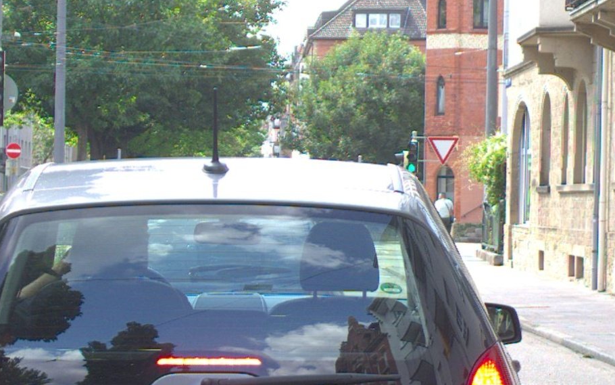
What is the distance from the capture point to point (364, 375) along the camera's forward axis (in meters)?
5.73

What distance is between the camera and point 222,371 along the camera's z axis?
589 centimetres

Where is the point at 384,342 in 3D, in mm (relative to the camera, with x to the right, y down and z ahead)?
(195, 375, 5832)

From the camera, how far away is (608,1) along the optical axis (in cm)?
3650

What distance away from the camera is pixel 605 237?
4130 centimetres

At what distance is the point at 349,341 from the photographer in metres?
5.76

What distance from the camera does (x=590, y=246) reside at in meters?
43.4

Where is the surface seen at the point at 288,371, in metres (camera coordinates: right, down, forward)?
(-0.05, 0.46, 5.99)

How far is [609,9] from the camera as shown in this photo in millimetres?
36388

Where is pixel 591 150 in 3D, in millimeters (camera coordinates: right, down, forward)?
(5341, -782, 43528)

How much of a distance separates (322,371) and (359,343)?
0.18 meters

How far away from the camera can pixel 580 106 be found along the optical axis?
1781 inches

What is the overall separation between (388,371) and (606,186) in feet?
117

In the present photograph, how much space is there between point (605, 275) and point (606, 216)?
113 cm

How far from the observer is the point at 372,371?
237 inches
